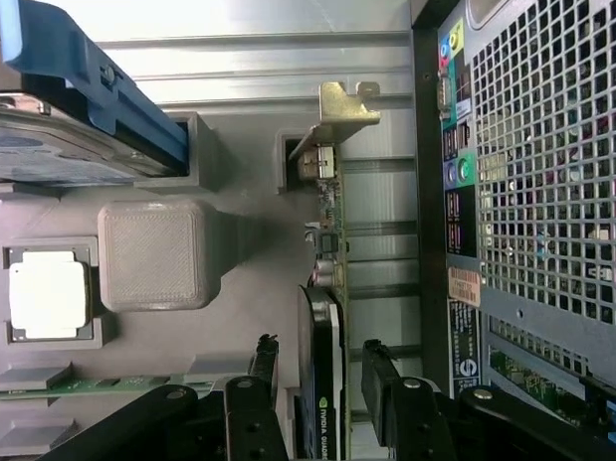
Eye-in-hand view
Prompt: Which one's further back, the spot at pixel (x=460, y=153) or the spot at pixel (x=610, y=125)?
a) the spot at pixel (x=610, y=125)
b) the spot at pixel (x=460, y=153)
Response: b

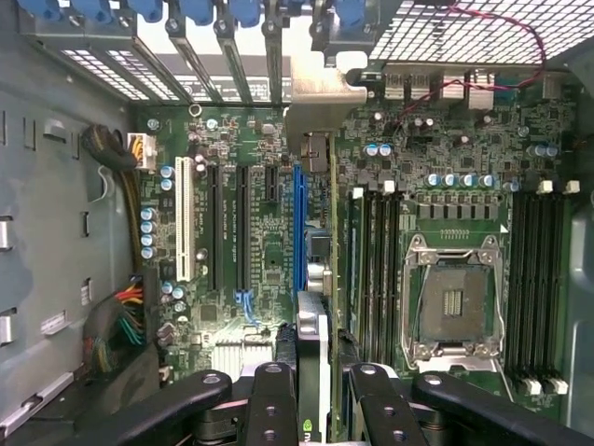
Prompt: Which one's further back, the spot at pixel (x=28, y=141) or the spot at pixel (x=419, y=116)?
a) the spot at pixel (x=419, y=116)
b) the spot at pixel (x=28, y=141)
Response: a

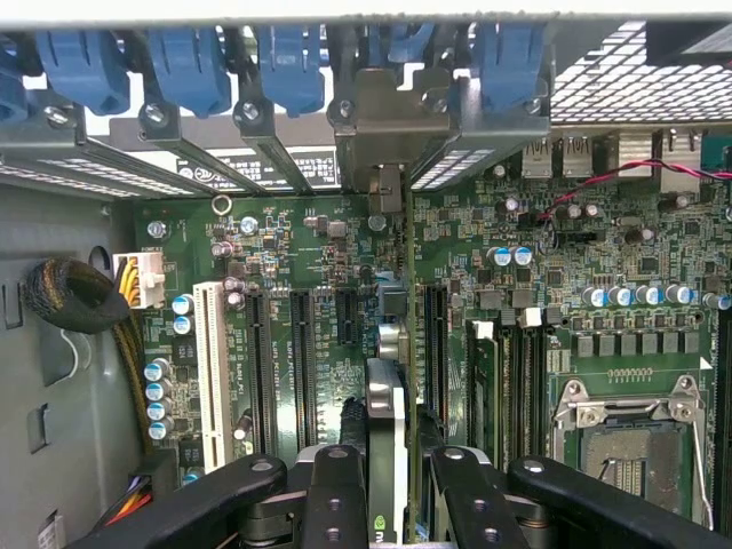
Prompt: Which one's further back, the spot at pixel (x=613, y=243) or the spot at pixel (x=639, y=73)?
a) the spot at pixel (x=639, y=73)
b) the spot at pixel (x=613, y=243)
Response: b

